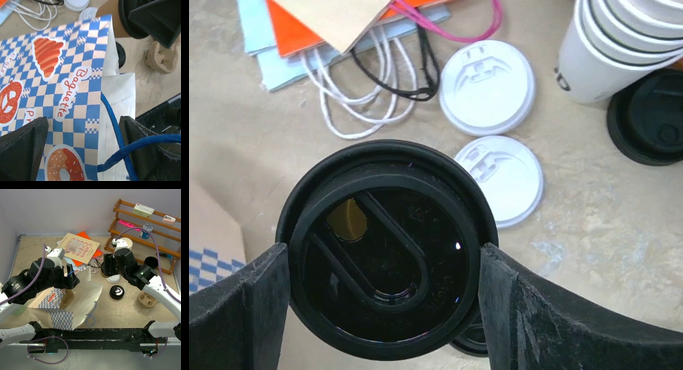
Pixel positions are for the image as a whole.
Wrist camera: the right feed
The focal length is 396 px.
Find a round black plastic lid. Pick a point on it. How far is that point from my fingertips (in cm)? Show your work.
Where the fingertips would meet: at (384, 251), depth ≈ 15.0 cm
Round black plastic lid: at (387, 250), depth ≈ 16.3 cm
Forward = object depth - fingertip depth = 16.3 - 15.0 = 1.3 cm
Right of the fingertips ≈ 0.1 cm
Down from the fingertips ≈ 0.1 cm
Total distance = sqrt(forward^2 + right^2 + down^2) = sqrt(1.3^2 + 0.1^2 + 0.1^2) = 1.3 cm
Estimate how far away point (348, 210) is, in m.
0.155
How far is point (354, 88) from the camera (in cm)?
41.7
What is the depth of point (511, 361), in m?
0.106
